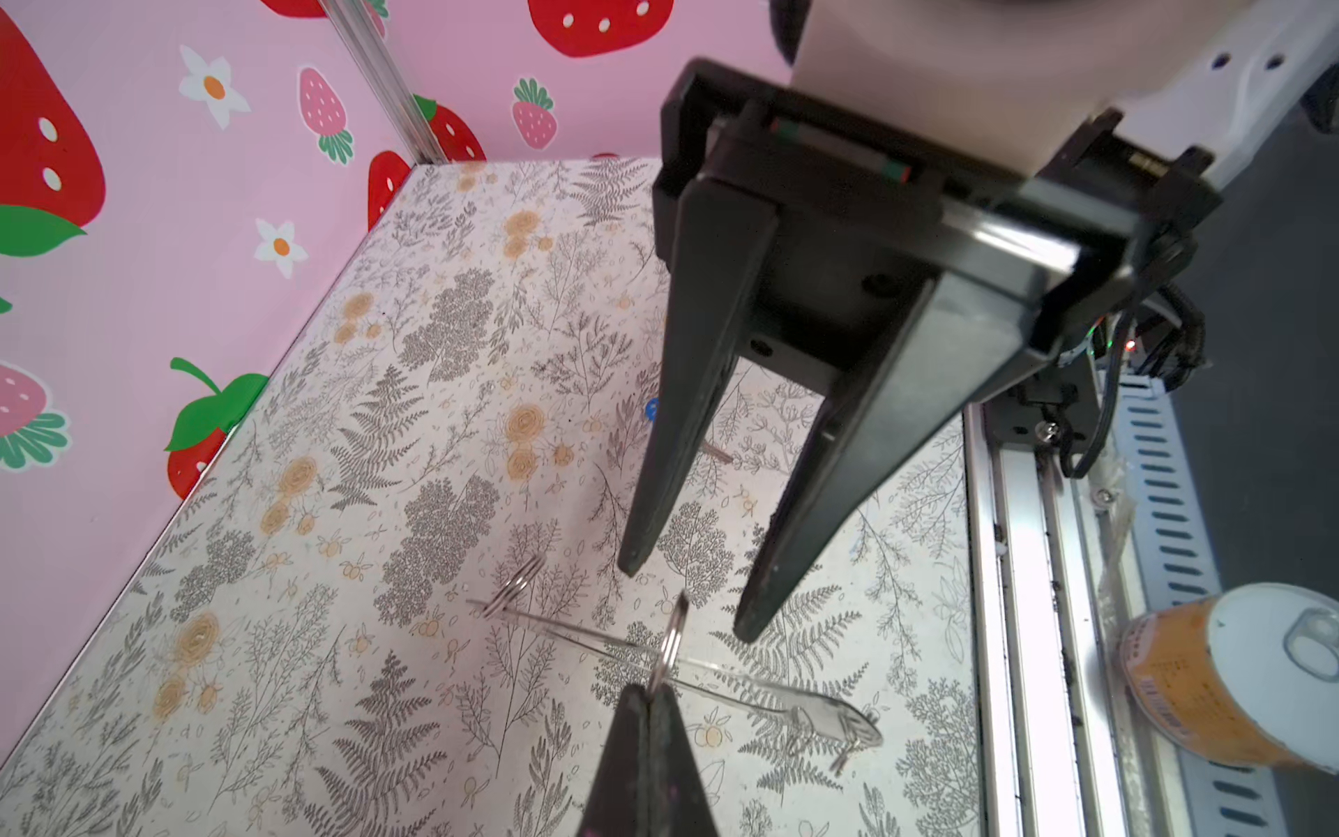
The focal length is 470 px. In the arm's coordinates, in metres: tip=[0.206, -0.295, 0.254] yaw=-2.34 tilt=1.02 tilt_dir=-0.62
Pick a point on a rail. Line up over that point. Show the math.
Rail: pixel (1029, 593)
Spot straight below the gripper: (733, 727)
Offset right in the picture ≈ 0.198 m
Offset up in the picture ≈ 0.068 m
Picture right, in the arm's axes = (cos(yaw), sin(yaw)) = (cos(-2.34), sin(-2.34)) = (-0.696, -0.718)
Picture up, in the arm's axes = (-sin(yaw), cos(yaw)) = (0.718, -0.696)
Move = offset right × picture right + offset up × picture up = 0.198 × (-0.696, -0.718) + 0.068 × (0.718, -0.696) = (-0.089, -0.189) m
New position = tip + move = (0.206, -0.295) + (-0.089, -0.189) = (0.117, -0.484) m
Length of the move = √((-0.089)² + (-0.189)²) = 0.209 m
Lined up before moving (within 0.02 m)? 0.209 ≥ 0.02, so no
